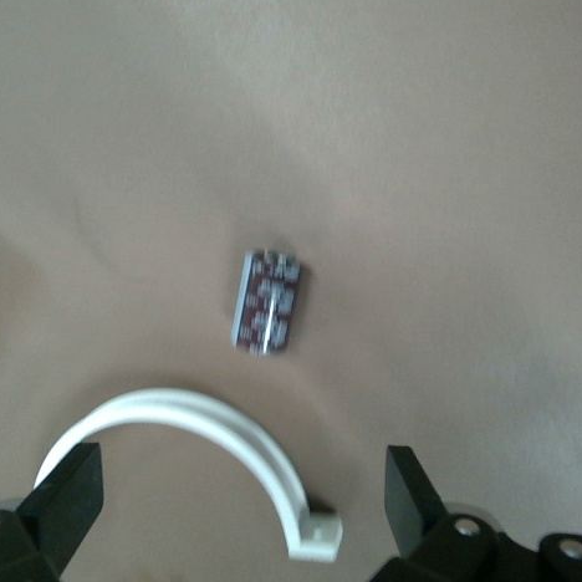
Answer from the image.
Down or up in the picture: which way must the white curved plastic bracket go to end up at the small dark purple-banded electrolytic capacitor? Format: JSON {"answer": "up"}
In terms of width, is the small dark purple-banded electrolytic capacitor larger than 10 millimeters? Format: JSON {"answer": true}
